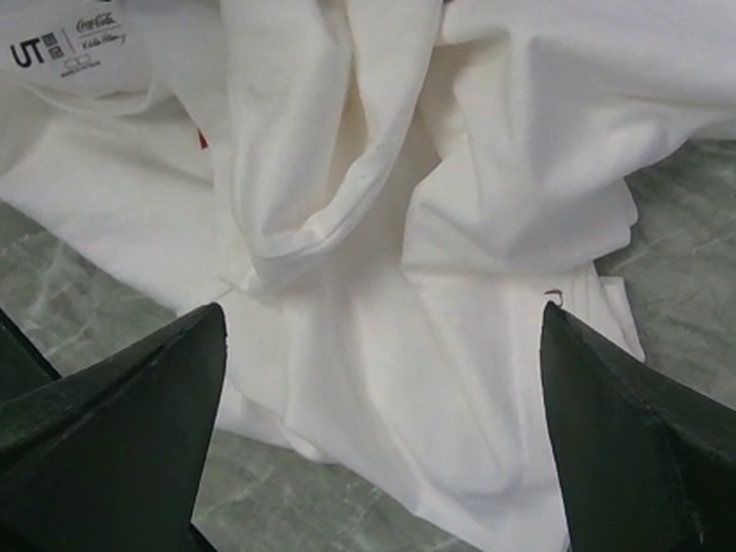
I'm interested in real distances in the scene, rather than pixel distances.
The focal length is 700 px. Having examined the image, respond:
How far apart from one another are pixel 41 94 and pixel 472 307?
8.70 inches

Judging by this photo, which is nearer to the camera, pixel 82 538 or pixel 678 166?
pixel 82 538

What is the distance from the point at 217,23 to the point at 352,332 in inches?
5.29

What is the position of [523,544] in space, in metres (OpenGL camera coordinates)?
(0.063, -0.109, -0.284)

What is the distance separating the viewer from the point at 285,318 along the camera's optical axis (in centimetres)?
29.0

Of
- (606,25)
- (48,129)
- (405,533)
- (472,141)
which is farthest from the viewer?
(48,129)

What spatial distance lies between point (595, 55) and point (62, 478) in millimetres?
185

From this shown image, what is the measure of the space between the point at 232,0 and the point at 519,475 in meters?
0.208

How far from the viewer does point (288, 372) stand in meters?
0.282

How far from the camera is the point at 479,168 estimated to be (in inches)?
8.90

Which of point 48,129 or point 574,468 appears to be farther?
point 48,129

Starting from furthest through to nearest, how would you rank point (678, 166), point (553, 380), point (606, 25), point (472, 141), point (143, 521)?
point (678, 166) > point (472, 141) > point (606, 25) > point (553, 380) > point (143, 521)

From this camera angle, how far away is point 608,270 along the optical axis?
27.5 centimetres

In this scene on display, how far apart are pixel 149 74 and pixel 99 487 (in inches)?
9.66

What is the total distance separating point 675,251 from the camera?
0.266m

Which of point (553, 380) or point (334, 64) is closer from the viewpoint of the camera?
point (553, 380)

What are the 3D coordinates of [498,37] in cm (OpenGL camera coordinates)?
(4.2, 7.6, -21.5)

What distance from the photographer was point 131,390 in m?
0.101

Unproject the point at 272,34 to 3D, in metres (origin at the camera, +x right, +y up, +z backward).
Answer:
(-0.034, 0.086, -0.242)

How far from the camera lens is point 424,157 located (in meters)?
0.265

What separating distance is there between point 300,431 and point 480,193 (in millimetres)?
119

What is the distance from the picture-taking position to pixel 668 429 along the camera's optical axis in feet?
0.264

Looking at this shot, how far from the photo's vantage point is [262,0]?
242 millimetres
